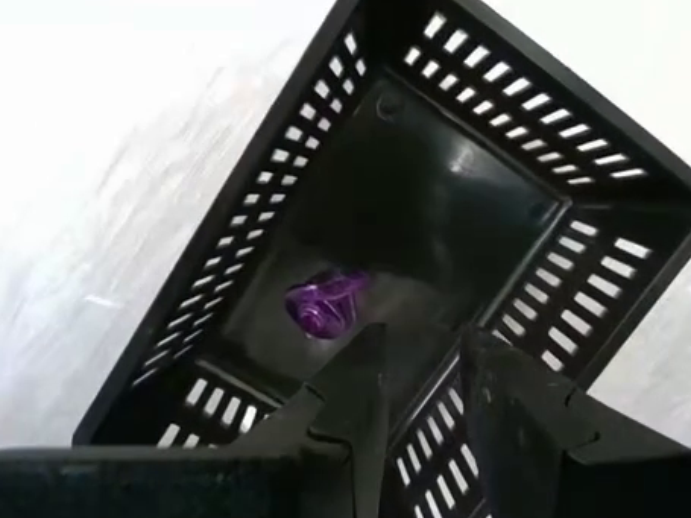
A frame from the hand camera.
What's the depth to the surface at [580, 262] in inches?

About 6.1 inches

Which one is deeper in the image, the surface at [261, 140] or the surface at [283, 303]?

The surface at [283, 303]

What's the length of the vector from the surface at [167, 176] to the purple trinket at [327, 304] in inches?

About 2.8 inches

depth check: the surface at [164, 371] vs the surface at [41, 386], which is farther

The surface at [41, 386]

